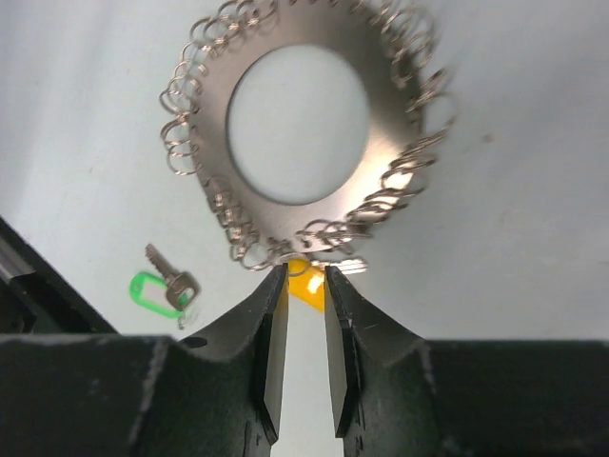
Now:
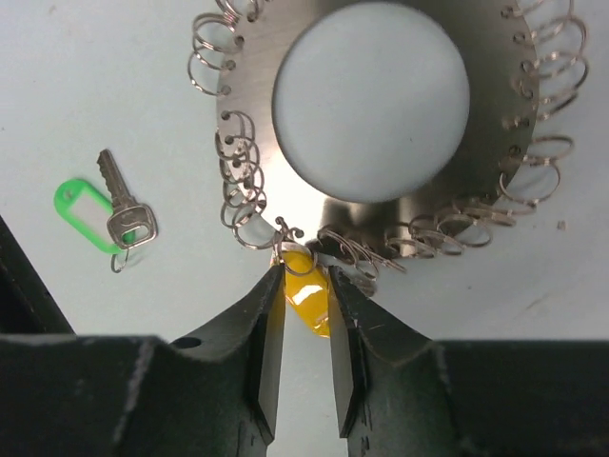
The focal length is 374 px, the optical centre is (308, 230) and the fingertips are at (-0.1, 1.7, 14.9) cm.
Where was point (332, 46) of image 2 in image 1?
[252, 99]
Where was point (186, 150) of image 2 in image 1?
[194, 220]
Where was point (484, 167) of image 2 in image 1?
[398, 125]
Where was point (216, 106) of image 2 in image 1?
[198, 179]
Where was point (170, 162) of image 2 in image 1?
[188, 234]
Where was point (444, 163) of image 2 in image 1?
[367, 138]
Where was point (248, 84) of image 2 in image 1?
[211, 154]
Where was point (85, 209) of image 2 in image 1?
[150, 293]
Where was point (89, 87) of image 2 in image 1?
[124, 207]
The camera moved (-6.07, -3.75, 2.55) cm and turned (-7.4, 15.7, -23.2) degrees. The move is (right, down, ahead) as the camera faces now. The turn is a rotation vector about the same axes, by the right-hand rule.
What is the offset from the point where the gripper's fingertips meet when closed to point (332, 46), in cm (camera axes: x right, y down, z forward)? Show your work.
Match in image 1: (252, 99)
Lens distortion: small
Corrected for the turn = (252, 99) rotated by (7.4, -15.7, 23.2) degrees = (212, -3)
Shift in x = 212 - 332 = -120 px
Pixels from centre = 212 - 308 = -96 px
Depth = (focal length * move right - pixels from centre * move ahead) / shift = (374 * (-6.07) - (-96) * 2.55) / (-120) = (-2270.18 - (-244.8)) / (-120) = -2025.38 / (-120) = 16.9 cm
Right of the camera = (x - centre x) * depth / focal length = (332 - 308) * 16.9 / 374 = 1.1 cm
Down from the camera = (y - centre y) * depth / focal length = (46 - 230) * 16.9 / 374 = -8.3 cm
From the fingertips = (right, down, depth) - fingertips = (1.1, -8.3, 16.9) - (-0.1, 1.7, 14.9) = (1.2, -10.0, 2.0) cm
Between the fingers? no
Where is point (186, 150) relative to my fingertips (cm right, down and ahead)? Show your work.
Match in image 1: (194, 220)
Lens distortion: small
Corrected for the turn = (194, 220) rotated by (7.4, -15.7, 23.2) degrees = (94, 94)
Shift in x = 94 - 186 = -92 px
Pixels from centre = 94 - 308 = -214 px
Depth = (focal length * move right - pixels from centre * move ahead) / shift = (374 * (-6.07) - (-214) * 2.55) / (-92) = (-2270.18 - (-545.7)) / (-92) = -1724.48 / (-92) = 18.7 cm
Right of the camera = (x - centre x) * depth / focal length = (186 - 308) * 18.7 / 374 = -6.1 cm
Down from the camera = (y - centre y) * depth / focal length = (150 - 230) * 18.7 / 374 = -4.0 cm
From the fingertips = (right, down, depth) - fingertips = (-6.1, -4.0, 18.7) - (-0.1, 1.7, 14.9) = (-6.0, -5.7, 3.8) cm
Between the fingers? no
